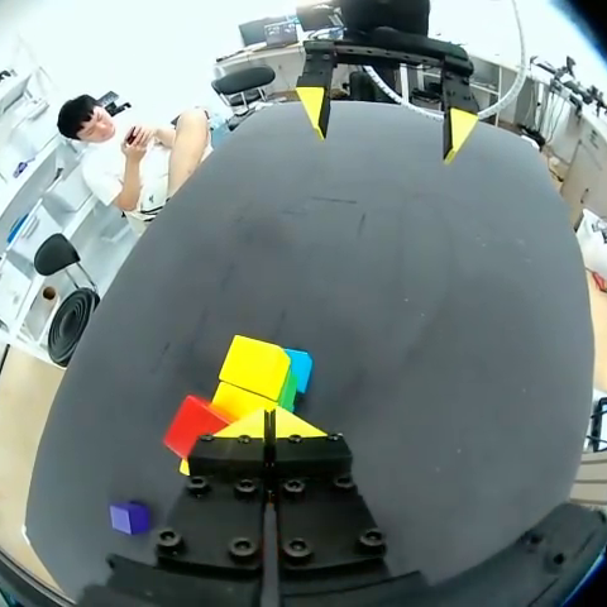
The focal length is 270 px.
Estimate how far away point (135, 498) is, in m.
0.213
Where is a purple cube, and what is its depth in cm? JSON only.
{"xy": [128, 517], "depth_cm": 17.7}
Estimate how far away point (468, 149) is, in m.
0.292
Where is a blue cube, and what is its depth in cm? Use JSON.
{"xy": [300, 359], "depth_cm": 20.9}
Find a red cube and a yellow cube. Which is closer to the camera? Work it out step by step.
Red cube: pixel (196, 420), depth: about 11.8 cm
Yellow cube: pixel (254, 367), depth: about 15.3 cm
Compare the depths: 11.8 < 15.3
Closer to the camera: red cube
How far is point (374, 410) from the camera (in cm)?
19.9
